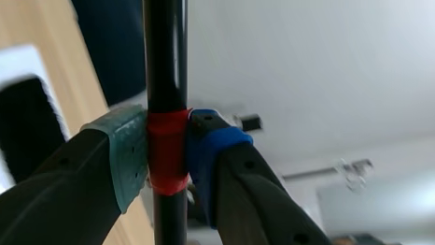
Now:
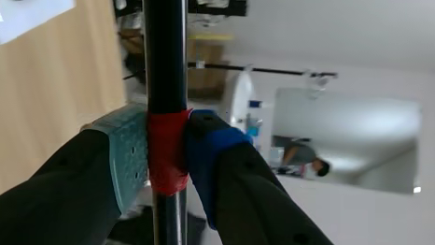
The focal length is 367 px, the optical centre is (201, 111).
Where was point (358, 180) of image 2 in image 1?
out of view
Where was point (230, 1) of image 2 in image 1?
[242, 122]
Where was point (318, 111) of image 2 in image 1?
[366, 202]
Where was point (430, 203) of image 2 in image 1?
out of view
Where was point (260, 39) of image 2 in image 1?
[282, 146]
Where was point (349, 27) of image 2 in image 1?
[364, 111]
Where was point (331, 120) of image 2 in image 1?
[383, 207]
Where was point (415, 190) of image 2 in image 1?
out of view
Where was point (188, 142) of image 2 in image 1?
on the gripper
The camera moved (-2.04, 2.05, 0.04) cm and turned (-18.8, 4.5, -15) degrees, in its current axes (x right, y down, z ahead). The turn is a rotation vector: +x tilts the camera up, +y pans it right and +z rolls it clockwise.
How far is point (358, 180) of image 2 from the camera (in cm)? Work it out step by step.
Same point in image 1: out of view, so can't triangulate
Estimated depth: about 271.3 cm
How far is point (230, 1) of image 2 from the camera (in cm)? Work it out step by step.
Same point in image 1: (242, 122)
Lens distortion: small
Without the rotation = (242, 122) rotated by (18.8, -4.5, 15) degrees = (226, 7)
Disparity in y = 7 - 1 = 6 px, too small to triangulate
Estimated depth: about 184.7 cm
